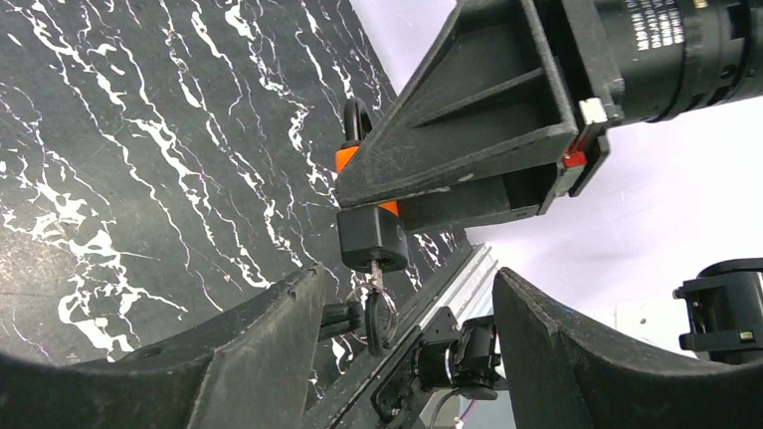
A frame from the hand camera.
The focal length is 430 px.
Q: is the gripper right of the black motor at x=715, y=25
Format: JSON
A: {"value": false}
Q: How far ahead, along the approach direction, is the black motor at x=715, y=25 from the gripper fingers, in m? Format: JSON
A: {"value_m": 0.071}
